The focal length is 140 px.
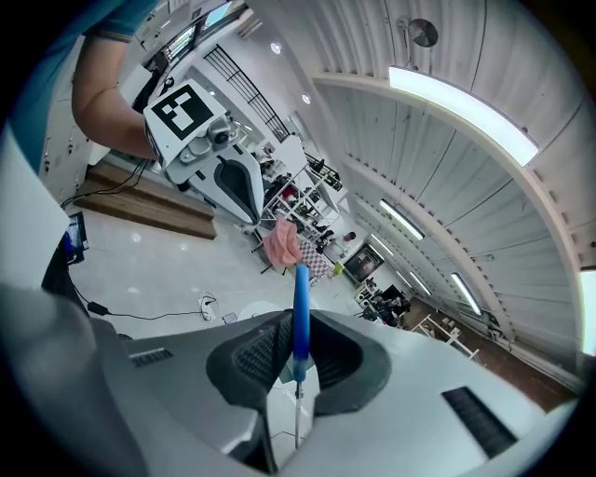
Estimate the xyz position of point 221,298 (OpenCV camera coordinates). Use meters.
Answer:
(-1.398, 1.011, 2.217)

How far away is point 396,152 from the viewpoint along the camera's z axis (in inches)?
117.06

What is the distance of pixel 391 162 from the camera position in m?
3.447

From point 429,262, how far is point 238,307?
8695 millimetres

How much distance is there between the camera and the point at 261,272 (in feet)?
12.398

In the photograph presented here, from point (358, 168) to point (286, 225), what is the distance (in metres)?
3.540

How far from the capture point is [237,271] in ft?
10.115

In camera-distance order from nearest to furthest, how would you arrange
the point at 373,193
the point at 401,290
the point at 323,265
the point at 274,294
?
the point at 274,294 → the point at 323,265 → the point at 373,193 → the point at 401,290

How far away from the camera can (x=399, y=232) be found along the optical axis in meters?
6.736

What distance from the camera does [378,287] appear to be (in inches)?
376.43

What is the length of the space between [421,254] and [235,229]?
874.0 centimetres

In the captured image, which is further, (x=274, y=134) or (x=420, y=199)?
(x=274, y=134)

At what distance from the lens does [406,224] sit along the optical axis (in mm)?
4120

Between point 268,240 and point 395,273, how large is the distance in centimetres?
985.1

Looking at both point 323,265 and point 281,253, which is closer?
point 281,253

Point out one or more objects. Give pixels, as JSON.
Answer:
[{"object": "blue handle", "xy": [300, 303]}]

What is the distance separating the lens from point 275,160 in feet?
39.655

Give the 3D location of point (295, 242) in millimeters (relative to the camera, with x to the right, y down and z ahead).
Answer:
(-142, 37, 4569)
